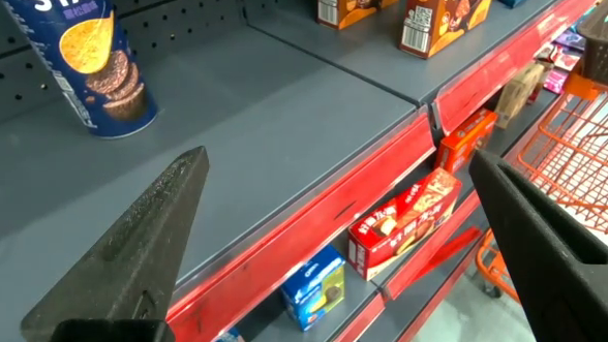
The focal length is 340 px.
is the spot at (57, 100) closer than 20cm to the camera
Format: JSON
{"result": false}
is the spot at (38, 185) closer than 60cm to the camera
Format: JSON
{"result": true}
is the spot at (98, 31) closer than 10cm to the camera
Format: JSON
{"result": false}
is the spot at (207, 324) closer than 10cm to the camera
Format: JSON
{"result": false}
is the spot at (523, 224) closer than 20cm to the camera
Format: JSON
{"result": true}
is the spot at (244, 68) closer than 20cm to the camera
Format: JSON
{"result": false}
